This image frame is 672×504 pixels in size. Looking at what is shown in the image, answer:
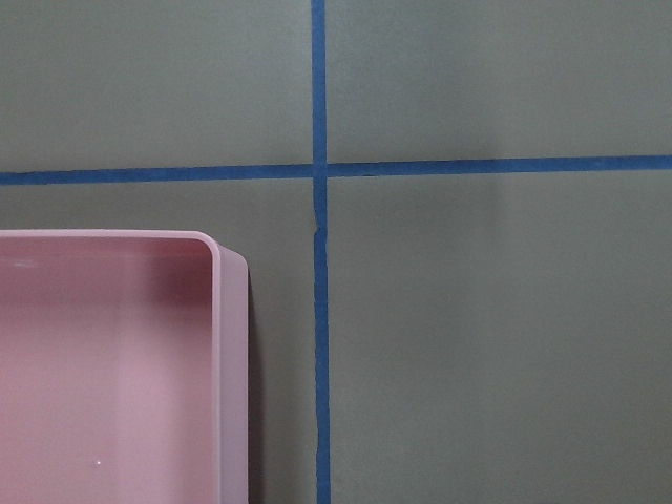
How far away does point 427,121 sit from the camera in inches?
14.19

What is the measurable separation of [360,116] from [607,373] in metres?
0.260

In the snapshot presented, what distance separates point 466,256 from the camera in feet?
1.170

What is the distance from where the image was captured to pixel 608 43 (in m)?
0.355

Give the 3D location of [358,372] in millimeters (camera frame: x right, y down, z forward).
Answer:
(16, 90, 358)

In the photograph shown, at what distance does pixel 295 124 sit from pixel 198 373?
199 mm

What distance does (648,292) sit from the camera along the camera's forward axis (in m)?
0.350

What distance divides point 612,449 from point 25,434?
43.2 centimetres

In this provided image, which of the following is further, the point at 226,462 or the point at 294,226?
the point at 294,226

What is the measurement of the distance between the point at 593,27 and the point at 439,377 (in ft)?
0.922

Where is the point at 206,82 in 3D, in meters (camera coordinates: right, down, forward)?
(-0.100, -0.128, 0.369)

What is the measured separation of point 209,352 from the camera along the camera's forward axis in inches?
14.15

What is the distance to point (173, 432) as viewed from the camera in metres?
0.358

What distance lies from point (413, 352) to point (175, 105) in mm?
258

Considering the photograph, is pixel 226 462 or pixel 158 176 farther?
pixel 158 176

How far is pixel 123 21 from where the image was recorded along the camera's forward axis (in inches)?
14.71

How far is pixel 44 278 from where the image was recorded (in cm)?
36.6

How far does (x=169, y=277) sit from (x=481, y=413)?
9.85 inches

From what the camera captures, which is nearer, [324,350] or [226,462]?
[226,462]

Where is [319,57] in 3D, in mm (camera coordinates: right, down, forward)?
(-13, -146, 366)

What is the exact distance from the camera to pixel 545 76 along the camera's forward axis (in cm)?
35.7
